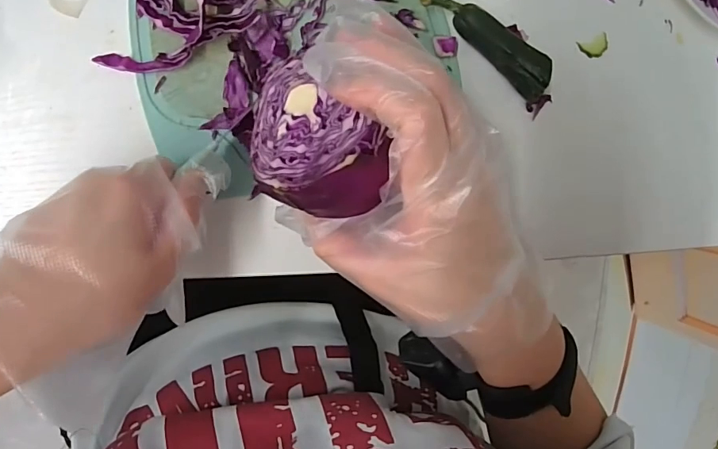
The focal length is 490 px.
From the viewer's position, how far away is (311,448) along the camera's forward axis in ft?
0.758

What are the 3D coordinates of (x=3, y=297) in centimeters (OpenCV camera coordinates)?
(-14.1, 2.9, 15.6)

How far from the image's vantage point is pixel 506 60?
0.906 ft

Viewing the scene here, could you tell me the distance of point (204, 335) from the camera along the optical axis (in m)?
0.352

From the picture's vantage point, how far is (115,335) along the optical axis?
0.189 metres

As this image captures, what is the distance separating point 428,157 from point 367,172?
0.094ft

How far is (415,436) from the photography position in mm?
236

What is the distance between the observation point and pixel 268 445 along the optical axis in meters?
0.245

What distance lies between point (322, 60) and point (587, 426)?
295mm

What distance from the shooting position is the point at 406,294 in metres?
0.222

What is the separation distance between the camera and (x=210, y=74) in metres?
0.260

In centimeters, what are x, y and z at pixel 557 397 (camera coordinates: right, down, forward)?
(11.8, 9.7, 25.3)

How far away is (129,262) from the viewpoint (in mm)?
193

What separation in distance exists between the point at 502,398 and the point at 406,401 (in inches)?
3.62

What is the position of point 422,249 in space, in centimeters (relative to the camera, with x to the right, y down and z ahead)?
(2.7, 1.0, 20.6)
